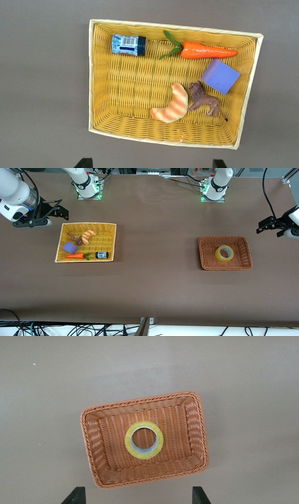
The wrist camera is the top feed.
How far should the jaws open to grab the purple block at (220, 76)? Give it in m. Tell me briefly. The purple block at (220, 76): about 0.076 meters.
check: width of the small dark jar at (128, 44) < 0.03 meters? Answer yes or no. no
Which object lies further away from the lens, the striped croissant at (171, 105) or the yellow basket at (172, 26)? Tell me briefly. My answer is the striped croissant.
